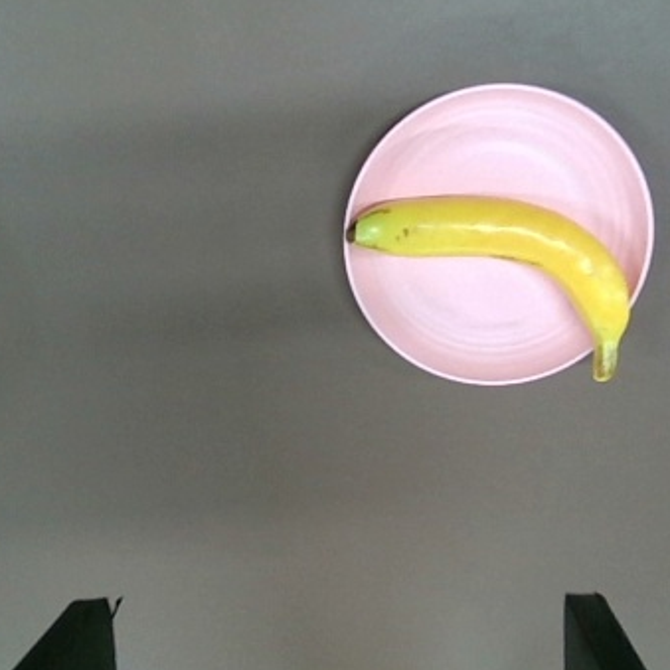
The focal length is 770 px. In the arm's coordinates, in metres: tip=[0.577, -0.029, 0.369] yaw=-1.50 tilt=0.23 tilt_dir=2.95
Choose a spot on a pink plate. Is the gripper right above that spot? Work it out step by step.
Pink plate: at (471, 319)
Where the gripper would land: (399, 247)
Gap right in the picture ~ 0.048 m
Gap up in the picture ~ -0.056 m
Picture right, in the arm's axes = (cos(yaw), sin(yaw)) = (cos(-1.50), sin(-1.50)) = (0.071, -0.997)
Picture up, in the arm's axes = (-sin(yaw), cos(yaw)) = (0.997, 0.071)
Move = gap right * picture right + gap up * picture up = 0.048 * (0.071, -0.997) + (-0.056) * (0.997, 0.071) = (-0.052, -0.052) m
New position = tip + move = (0.577, -0.029) + (-0.052, -0.052) = (0.525, -0.081) m
Length of the move = sqrt((-0.052)**2 + (-0.052)**2) = 0.074 m
Lined up (within 0.02 m)? 0.074 >= 0.02, so no
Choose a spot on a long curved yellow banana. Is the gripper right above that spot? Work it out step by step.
Long curved yellow banana: at (497, 228)
Where the gripper would land: (399, 247)
Gap right in the picture ~ 0.061 m
Gap up in the picture ~ 0.013 m
Picture right, in the arm's axes = (cos(yaw), sin(yaw)) = (cos(-1.50), sin(-1.50)) = (0.071, -0.997)
Picture up, in the arm's axes = (-sin(yaw), cos(yaw)) = (0.997, 0.071)
Move = gap right * picture right + gap up * picture up = 0.061 * (0.071, -0.997) + 0.013 * (0.997, 0.071) = (0.017, -0.060) m
New position = tip + move = (0.577, -0.029) + (0.017, -0.060) = (0.594, -0.089) m
Length of the move = sqrt(0.017**2 + (-0.060)**2) = 0.062 m
Lined up (within 0.02 m)? 0.062 >= 0.02, so no
